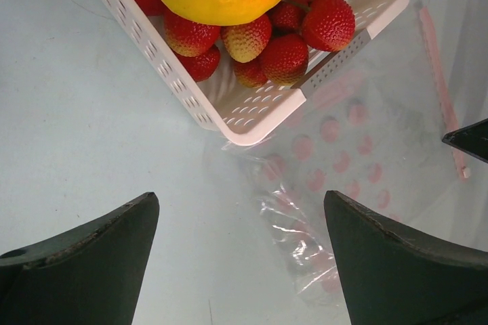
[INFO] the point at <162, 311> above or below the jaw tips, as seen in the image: below
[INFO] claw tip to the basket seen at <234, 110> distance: 4.7 inches
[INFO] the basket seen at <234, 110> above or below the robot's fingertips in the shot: above
